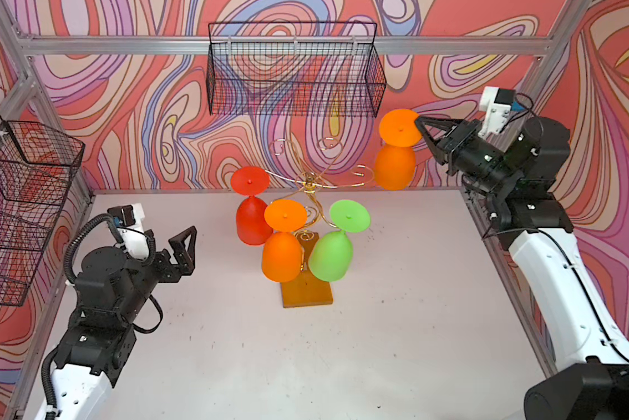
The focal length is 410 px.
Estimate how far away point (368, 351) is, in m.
0.916
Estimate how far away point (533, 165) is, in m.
0.540
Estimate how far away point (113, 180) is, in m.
1.250
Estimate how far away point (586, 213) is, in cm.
84.3
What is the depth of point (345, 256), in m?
0.801
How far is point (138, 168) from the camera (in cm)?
121.5
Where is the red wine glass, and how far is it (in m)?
(253, 181), 0.786 m
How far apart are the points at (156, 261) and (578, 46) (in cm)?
99.6
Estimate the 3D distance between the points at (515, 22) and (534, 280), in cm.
73.2
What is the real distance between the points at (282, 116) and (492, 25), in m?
0.529
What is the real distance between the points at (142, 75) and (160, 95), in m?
0.066
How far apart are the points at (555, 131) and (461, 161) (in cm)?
13.0
